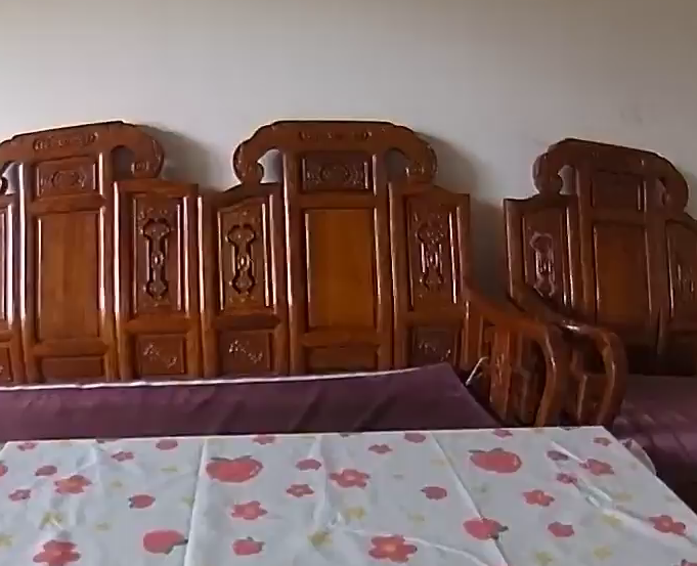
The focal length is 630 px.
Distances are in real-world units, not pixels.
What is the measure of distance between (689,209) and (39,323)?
1926mm

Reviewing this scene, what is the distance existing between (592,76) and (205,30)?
1.08 m

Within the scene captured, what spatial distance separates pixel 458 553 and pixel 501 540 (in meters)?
0.06

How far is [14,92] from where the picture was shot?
5.002 ft

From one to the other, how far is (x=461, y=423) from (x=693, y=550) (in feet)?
2.10

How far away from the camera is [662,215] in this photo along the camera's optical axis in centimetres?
171.6

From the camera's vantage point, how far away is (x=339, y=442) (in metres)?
0.93

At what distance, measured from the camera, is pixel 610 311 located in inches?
66.22

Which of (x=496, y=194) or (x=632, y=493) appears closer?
(x=632, y=493)

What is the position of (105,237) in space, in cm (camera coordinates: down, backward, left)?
(-13.5, -154.5, 61.5)

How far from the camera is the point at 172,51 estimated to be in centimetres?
156.7

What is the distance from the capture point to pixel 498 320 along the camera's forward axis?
1369mm

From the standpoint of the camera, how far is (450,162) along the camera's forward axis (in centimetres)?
169.7

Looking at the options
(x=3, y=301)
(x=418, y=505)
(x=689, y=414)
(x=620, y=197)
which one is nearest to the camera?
(x=418, y=505)

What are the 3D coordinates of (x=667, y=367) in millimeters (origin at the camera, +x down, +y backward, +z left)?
(198, -1686, -948)

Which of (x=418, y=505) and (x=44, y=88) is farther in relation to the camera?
(x=44, y=88)

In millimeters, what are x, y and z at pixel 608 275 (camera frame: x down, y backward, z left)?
(-51, -1690, -736)

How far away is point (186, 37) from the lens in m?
1.57

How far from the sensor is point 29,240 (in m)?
1.52

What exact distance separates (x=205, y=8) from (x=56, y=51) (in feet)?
1.36

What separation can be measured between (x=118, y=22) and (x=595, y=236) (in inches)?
55.61

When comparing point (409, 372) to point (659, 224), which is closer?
point (409, 372)

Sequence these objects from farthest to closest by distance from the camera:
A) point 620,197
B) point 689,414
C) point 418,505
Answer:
point 620,197 > point 689,414 > point 418,505
